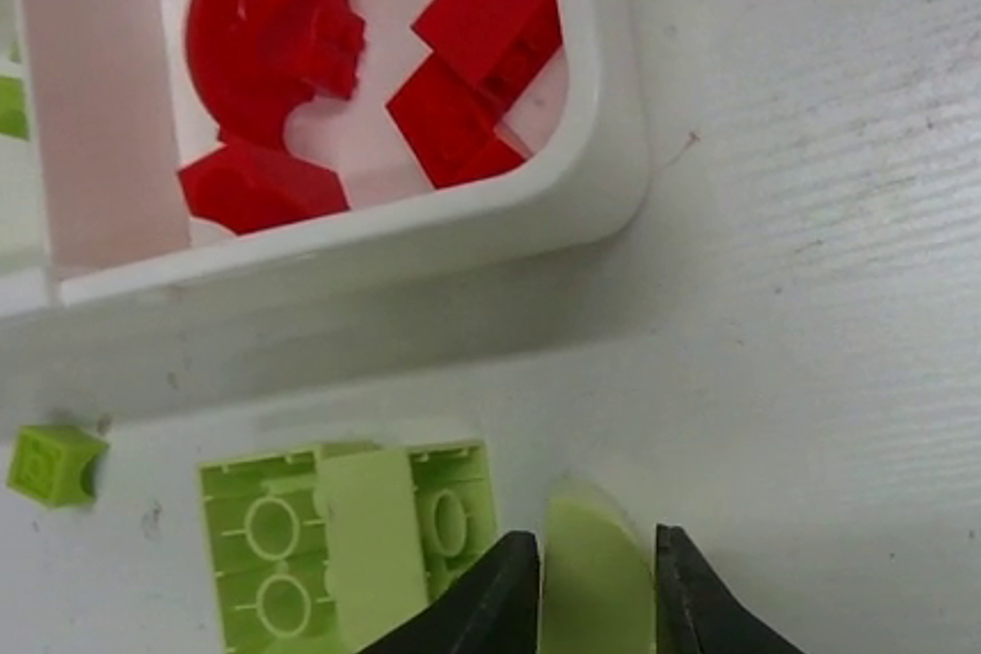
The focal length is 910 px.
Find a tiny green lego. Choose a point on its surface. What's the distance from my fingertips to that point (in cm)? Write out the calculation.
Where the fingertips would meet: pixel (594, 548), depth ≈ 14.9 cm
Tiny green lego: pixel (56, 463), depth ≈ 21.5 cm
Forward = object depth - fingertip depth = 21.5 - 14.9 = 6.6 cm
Right of the fingertips ≈ -13.2 cm
Down from the fingertips ≈ -1.2 cm
Total distance = sqrt(forward^2 + right^2 + down^2) = sqrt(6.6^2 + (-13.2)^2 + (-1.2)^2) = 14.8 cm
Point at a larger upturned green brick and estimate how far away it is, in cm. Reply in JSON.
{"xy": [337, 556], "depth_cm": 16.7}
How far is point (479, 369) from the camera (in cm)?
19.1
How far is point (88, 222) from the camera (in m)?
0.18
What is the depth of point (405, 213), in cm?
12.6
